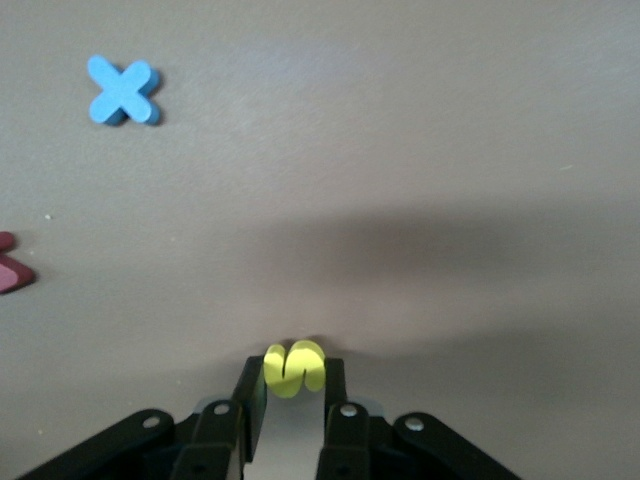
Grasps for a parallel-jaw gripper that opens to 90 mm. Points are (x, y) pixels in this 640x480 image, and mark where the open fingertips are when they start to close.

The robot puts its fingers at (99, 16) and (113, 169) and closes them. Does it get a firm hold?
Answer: Yes

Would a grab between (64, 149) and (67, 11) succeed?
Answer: No

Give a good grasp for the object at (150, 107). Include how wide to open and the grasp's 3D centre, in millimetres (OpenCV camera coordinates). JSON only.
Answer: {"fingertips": [[72, 94], [186, 96]], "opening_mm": 47, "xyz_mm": [-78, -59, 154]}

